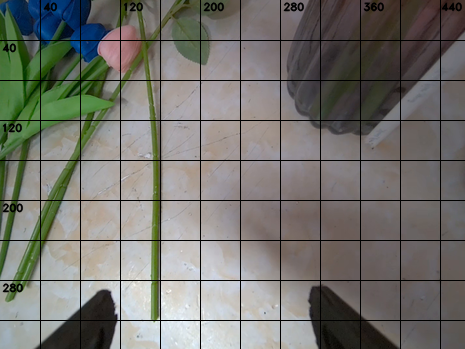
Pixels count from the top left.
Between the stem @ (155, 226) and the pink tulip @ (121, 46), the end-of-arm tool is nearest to the stem.
